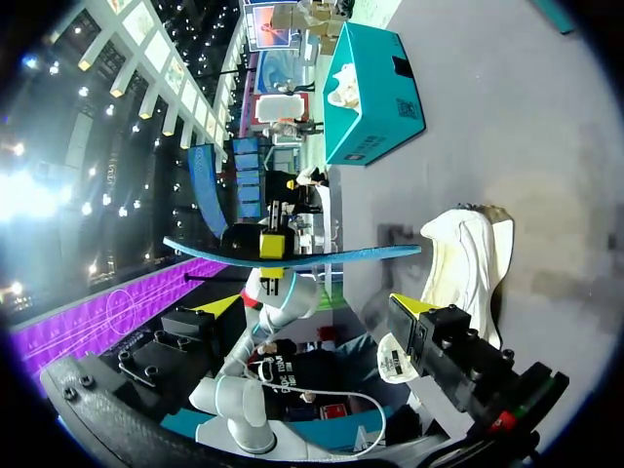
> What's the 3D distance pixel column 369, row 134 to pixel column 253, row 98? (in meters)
It's about 8.633 m.
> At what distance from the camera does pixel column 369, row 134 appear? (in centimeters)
Roughly 39.6 cm from the viewpoint.
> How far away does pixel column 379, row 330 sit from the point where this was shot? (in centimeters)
About 58.8 cm from the camera.
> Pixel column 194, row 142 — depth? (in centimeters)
That's 663.7 cm.
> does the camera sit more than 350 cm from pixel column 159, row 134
yes
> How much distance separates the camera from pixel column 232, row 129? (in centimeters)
Looks like 735.8 cm.
